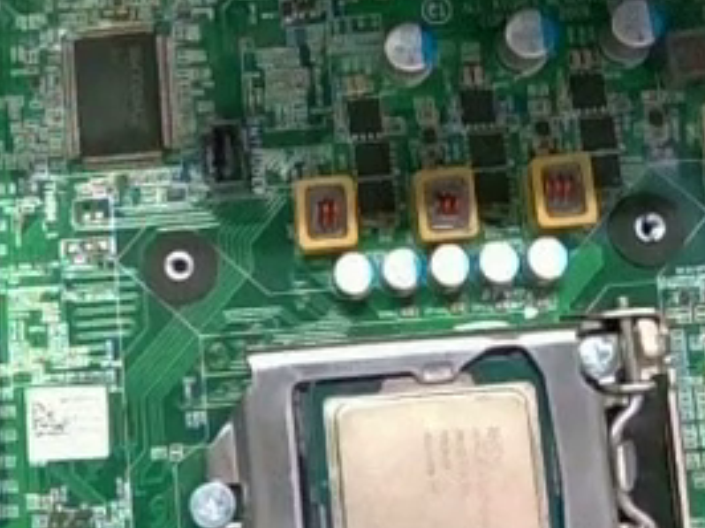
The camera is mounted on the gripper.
How far from the camera would you say pixel <536, 258> is, in centimetres? No need to be exact. 16 centimeters
the depth at pixel <669, 372>, in centimetres? No need to be exact. 17 centimeters
If I drew a straight line from pixel <329, 330> to pixel <536, 258>, how long would it be, in centimetres? No need to be exact. 3 centimeters
